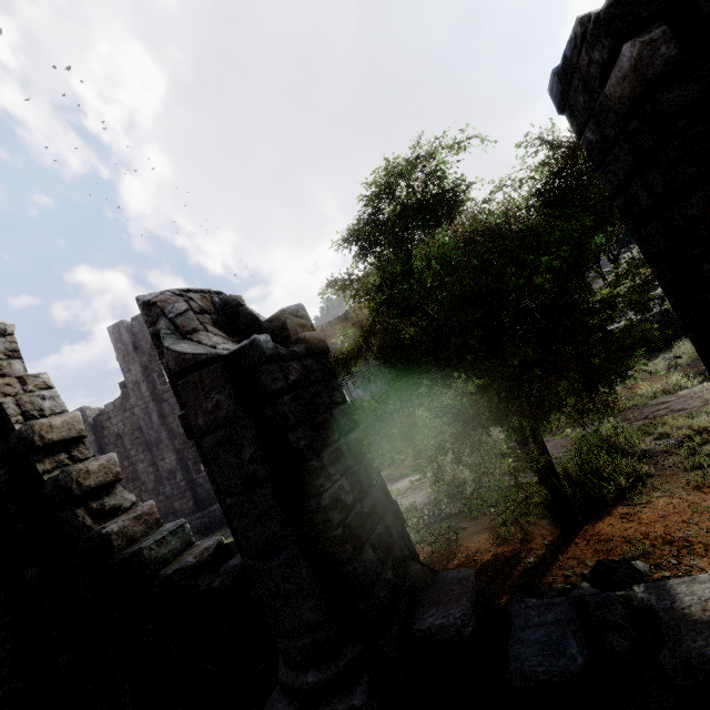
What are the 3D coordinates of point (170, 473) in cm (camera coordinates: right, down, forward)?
(-1137, 727, 2184)

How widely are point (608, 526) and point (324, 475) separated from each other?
6.25 meters

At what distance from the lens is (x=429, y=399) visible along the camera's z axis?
156 inches

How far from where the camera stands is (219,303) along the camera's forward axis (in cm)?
480

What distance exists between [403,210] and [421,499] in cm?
906

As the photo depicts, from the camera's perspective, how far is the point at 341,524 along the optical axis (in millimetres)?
3301

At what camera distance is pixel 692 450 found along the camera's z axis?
766cm

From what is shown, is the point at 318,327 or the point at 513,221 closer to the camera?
the point at 513,221

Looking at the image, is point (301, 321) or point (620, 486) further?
point (620, 486)

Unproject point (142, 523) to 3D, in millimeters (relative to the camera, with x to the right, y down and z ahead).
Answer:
(-3189, 2523, 5328)

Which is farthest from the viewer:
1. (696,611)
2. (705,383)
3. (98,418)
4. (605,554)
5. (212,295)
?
(98,418)

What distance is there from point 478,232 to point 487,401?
7.00 feet

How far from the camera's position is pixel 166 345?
3494 millimetres

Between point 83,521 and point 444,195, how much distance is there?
7.05 meters

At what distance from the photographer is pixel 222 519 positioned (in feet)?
64.2

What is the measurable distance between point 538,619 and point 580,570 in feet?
11.0

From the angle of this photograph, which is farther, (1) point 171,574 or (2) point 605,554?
(2) point 605,554

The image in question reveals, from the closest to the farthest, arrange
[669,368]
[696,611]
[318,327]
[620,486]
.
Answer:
[696,611], [620,486], [669,368], [318,327]

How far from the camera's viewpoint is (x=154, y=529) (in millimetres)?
5418

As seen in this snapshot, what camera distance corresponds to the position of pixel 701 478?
268 inches

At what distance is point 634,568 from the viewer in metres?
4.98

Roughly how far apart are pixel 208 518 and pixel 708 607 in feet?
70.1

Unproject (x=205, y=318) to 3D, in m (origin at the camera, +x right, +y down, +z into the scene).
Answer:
(-1.88, -0.45, 4.47)
